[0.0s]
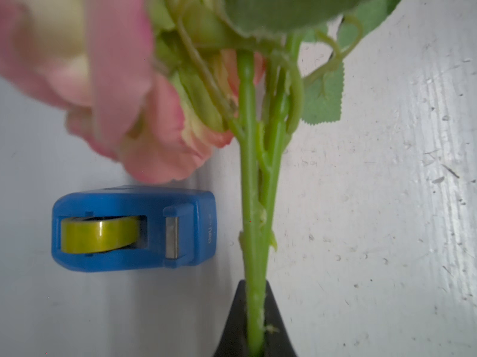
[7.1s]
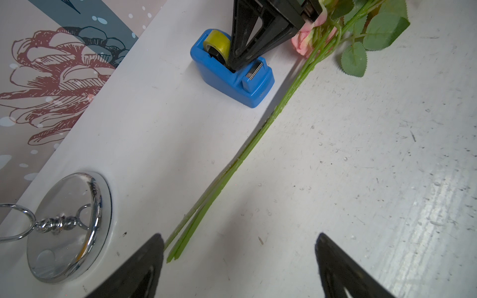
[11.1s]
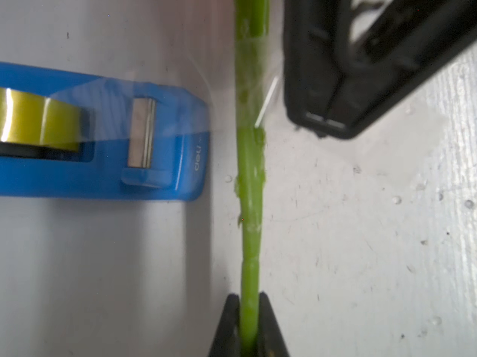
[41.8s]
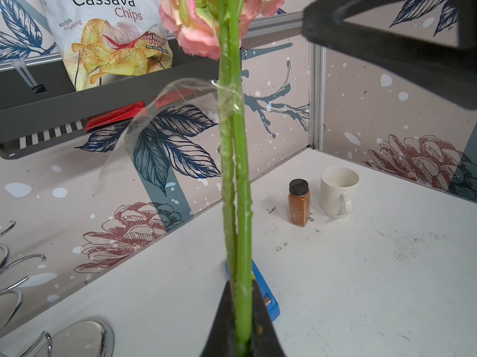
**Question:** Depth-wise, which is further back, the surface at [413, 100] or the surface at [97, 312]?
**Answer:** The surface at [413, 100]

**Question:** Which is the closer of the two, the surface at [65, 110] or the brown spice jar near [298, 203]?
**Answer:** The surface at [65, 110]

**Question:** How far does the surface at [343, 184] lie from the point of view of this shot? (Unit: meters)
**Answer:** Approximately 0.495 metres

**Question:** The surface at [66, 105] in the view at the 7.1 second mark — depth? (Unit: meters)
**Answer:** Approximately 0.358 metres

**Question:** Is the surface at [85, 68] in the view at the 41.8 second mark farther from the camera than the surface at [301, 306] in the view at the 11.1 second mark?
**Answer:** Yes

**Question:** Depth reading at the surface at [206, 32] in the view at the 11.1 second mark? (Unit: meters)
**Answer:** Approximately 0.138 metres

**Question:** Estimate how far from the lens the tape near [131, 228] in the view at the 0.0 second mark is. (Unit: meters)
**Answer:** Approximately 0.150 metres

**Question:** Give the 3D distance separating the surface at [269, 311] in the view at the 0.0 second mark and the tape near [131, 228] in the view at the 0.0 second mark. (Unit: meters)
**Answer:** Approximately 0.117 metres

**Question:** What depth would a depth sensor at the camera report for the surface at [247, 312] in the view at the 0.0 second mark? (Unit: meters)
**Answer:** Approximately 0.074 metres

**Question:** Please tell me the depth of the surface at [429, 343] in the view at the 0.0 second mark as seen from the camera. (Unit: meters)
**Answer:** Approximately 0.120 metres

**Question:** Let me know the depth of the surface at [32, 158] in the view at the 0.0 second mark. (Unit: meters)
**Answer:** Approximately 0.251 metres

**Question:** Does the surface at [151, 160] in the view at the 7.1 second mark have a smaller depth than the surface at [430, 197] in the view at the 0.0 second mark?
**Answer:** No

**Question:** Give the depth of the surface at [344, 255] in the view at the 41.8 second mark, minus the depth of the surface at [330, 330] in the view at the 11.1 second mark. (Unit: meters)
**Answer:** 0.302 metres

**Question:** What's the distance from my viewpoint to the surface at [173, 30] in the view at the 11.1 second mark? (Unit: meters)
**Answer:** Approximately 0.142 metres

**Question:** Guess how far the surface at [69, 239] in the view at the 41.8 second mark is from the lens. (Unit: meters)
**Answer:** Approximately 0.473 metres

